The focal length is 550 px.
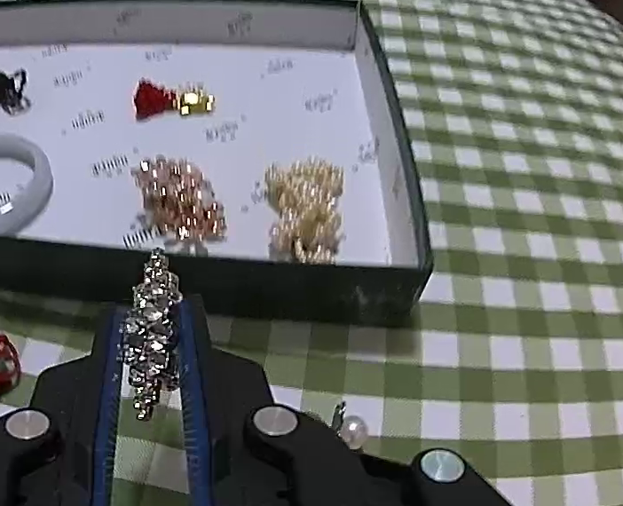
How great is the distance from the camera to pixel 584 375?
201mm

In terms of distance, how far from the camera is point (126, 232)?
22.1 cm

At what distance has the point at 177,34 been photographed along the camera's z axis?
324mm

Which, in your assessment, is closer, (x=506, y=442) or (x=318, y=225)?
(x=506, y=442)

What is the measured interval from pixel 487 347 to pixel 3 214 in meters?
0.21

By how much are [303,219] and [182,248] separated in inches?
2.00

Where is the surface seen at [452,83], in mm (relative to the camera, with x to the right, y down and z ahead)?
(95, -103, 329)

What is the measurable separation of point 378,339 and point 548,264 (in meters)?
0.10

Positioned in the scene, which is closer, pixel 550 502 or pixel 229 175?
pixel 550 502

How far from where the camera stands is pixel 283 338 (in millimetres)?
199

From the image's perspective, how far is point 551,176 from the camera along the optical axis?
0.919 feet

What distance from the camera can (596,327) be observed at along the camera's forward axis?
21.7cm

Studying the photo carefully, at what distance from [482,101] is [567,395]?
19.2 centimetres

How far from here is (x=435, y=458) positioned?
7.4cm

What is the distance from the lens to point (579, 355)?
0.680 ft

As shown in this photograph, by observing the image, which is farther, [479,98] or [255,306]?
[479,98]

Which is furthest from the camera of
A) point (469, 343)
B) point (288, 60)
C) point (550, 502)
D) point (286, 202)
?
point (288, 60)

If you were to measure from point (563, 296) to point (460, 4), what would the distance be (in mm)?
351

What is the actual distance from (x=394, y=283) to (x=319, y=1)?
0.692ft

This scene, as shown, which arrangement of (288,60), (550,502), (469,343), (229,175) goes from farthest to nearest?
(288,60) > (229,175) > (469,343) > (550,502)

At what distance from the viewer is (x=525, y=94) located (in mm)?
333

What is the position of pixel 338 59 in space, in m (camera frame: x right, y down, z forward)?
(0.021, -0.119, 0.328)

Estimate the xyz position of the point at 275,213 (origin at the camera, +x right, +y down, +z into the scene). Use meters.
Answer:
(-0.016, -0.017, 0.237)
